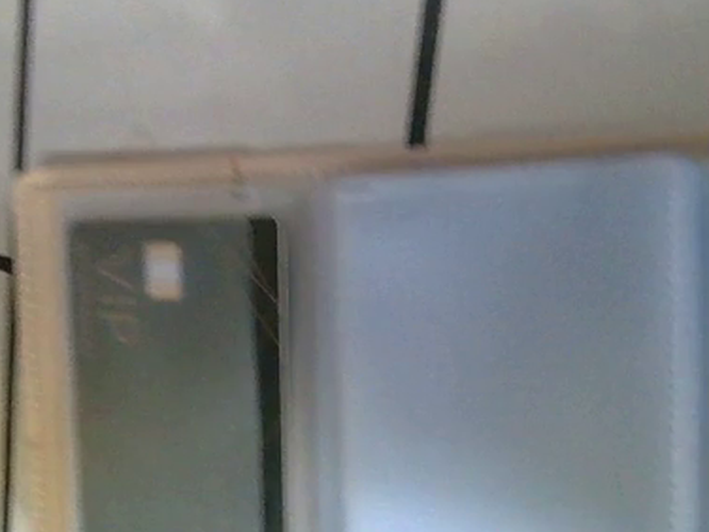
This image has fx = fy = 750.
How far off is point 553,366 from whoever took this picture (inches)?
4.5
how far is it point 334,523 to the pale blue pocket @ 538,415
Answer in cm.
4.4
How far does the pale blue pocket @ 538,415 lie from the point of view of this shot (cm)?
11.7
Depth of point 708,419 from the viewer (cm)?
10.6
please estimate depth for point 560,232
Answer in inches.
4.5
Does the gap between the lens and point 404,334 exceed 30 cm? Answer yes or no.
No
